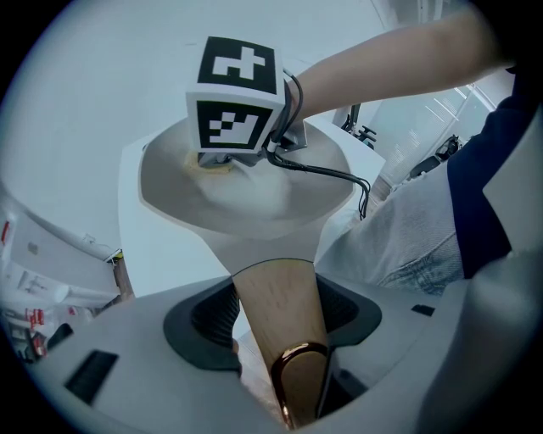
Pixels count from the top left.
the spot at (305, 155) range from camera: 24.1 centimeters
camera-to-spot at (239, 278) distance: 7.3 centimeters
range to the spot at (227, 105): 6.6 centimeters
